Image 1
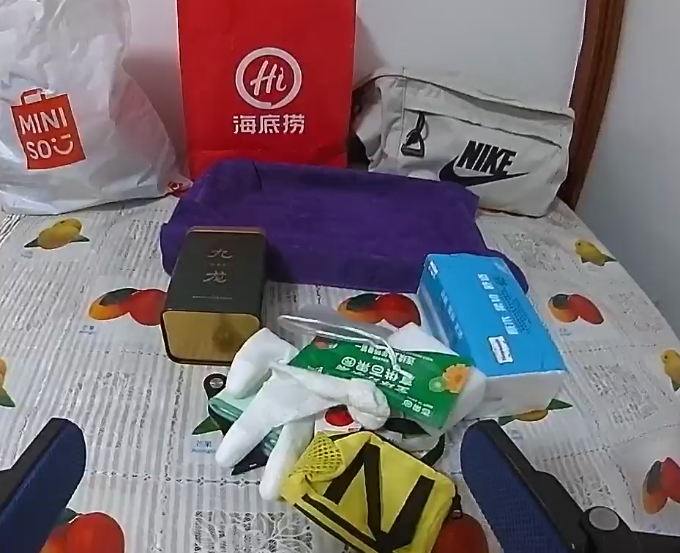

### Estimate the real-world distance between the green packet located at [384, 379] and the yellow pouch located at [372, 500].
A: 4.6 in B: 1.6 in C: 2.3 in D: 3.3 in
D: 3.3 in

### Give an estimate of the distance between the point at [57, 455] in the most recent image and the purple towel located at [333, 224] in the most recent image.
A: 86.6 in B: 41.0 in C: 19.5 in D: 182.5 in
C: 19.5 in

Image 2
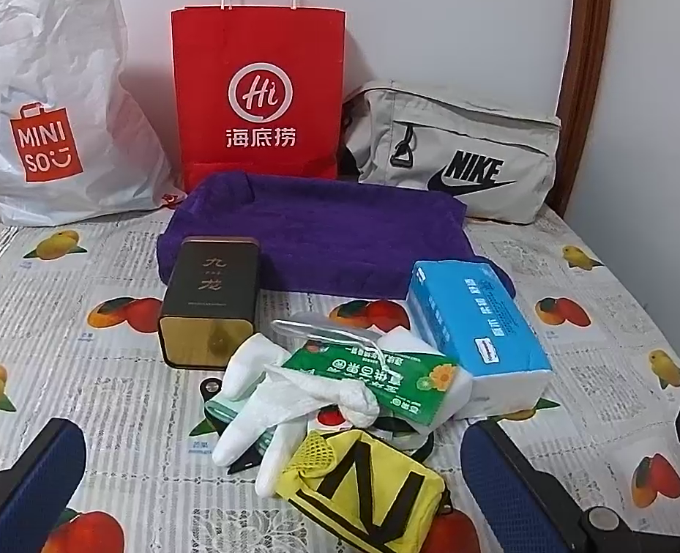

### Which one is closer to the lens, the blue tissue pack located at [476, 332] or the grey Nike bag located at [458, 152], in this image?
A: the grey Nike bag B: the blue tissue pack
B: the blue tissue pack

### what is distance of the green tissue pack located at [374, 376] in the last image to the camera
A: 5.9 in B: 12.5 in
B: 12.5 in

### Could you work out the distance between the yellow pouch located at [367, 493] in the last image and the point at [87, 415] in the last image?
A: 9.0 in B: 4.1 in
A: 9.0 in

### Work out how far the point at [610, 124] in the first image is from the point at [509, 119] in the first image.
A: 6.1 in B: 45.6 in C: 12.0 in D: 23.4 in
C: 12.0 in

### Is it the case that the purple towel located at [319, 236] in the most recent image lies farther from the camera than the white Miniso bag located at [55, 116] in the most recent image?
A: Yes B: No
A: Yes

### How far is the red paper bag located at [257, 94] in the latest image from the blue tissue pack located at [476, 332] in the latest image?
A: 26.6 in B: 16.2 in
B: 16.2 in

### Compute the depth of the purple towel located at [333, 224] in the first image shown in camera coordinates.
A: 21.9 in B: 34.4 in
A: 21.9 in

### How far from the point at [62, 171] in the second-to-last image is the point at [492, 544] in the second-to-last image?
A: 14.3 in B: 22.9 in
B: 22.9 in

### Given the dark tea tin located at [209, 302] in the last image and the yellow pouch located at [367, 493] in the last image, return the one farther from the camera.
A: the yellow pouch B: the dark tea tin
B: the dark tea tin

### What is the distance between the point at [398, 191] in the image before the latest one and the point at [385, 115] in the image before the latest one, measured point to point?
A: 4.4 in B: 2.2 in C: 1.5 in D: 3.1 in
A: 4.4 in

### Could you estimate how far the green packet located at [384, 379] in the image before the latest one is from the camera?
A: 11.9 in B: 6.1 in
A: 11.9 in

